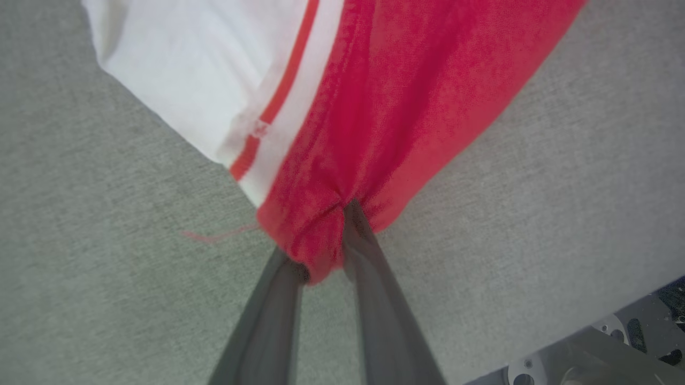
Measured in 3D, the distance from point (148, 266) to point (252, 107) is 77mm.
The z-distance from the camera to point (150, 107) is 98mm.
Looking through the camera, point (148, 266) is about 104mm away.
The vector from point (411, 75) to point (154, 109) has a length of 99mm.
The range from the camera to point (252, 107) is 99mm.
